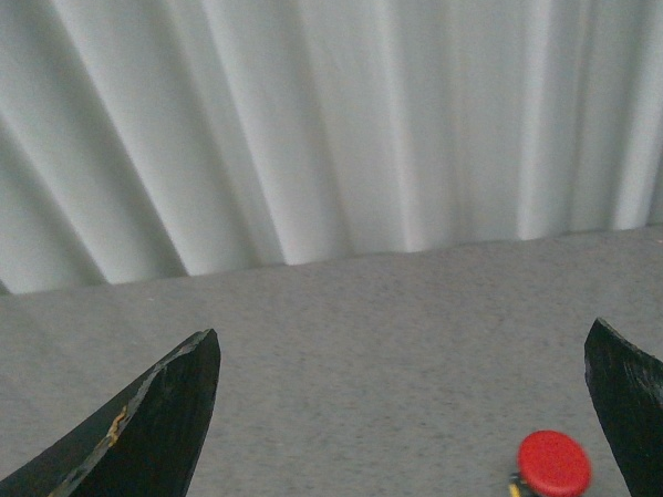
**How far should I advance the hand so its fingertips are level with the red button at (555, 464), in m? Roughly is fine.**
Roughly 0.06 metres.

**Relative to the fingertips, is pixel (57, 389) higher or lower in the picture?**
Lower.

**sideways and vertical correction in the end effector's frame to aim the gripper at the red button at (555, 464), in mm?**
97 millimetres to the right, then 150 millimetres down.

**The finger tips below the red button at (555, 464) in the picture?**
No.

